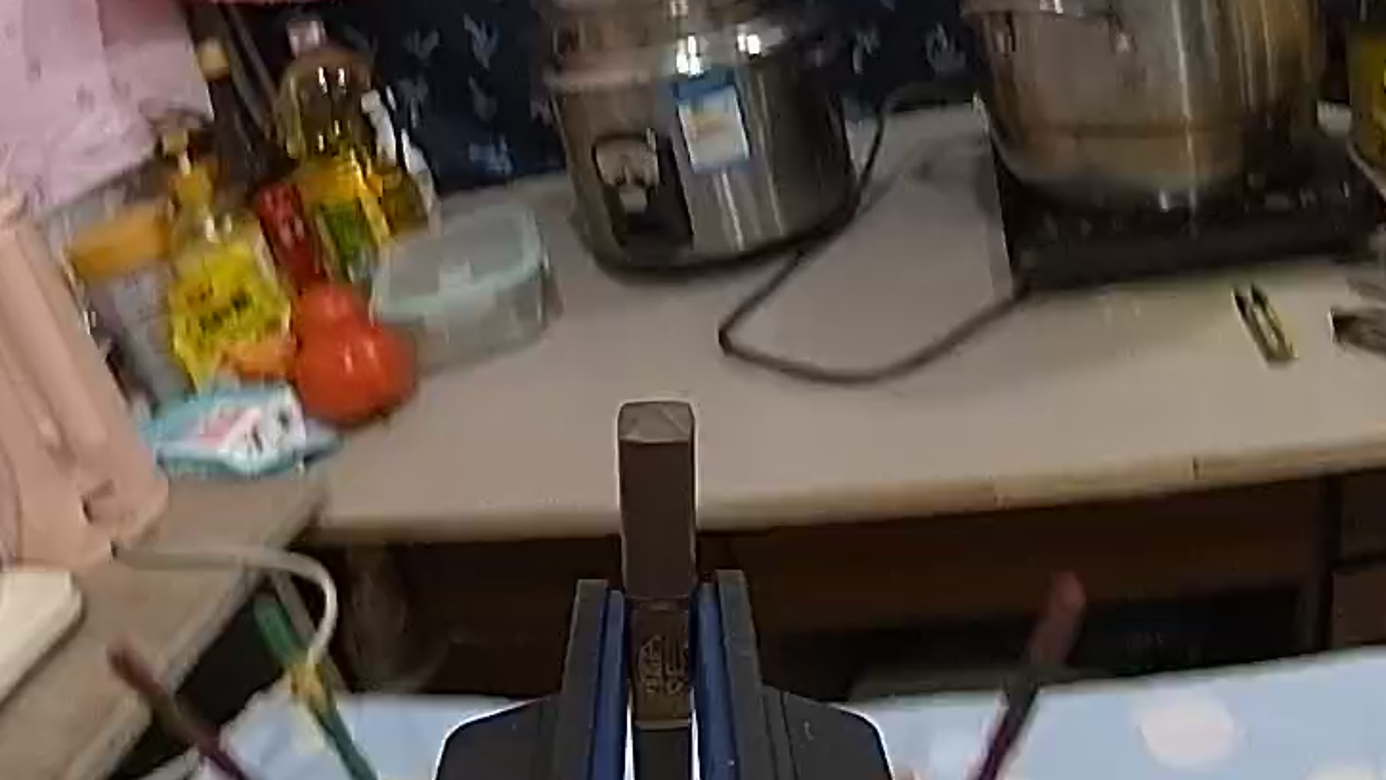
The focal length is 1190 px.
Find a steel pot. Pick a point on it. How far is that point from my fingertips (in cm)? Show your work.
Where the fingertips would meet: pixel (675, 654), depth ≈ 12.9 cm
Steel pot: pixel (694, 56), depth ≈ 90.8 cm
Ahead = object depth - fingertip depth = 90.8 - 12.9 = 77.9 cm
Right of the fingertips ≈ 2.2 cm
Down from the fingertips ≈ -24.8 cm
Distance = √(ahead² + right² + down²) = √(77.9² + 2.2² + (-24.8)²) = 81.8 cm
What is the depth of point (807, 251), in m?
0.991
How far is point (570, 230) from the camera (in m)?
1.201
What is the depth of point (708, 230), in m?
0.960
